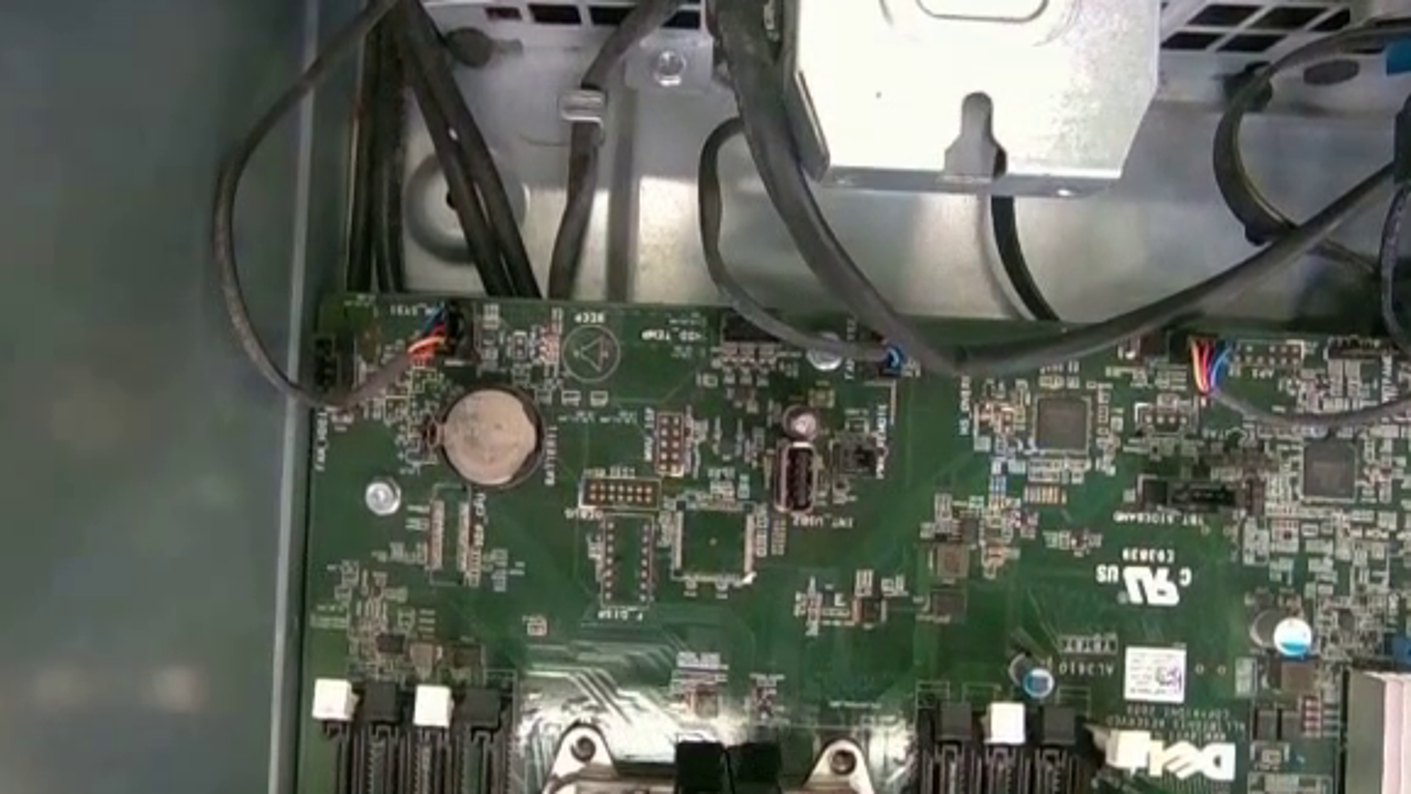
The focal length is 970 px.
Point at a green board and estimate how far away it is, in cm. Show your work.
Location: (692, 570)
Endpoints: (307, 613), (1387, 660)
Span in pixels = √((1387 - 307)² + (660 - 613)²) = 1081 px
Real span ≈ 23.3 cm
Distance = focal length · real span / span in pixels = 970 · 23.3 / 1081 = 20.9 cm
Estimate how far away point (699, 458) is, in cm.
21.0
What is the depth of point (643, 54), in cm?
22.1
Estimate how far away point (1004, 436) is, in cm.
20.8
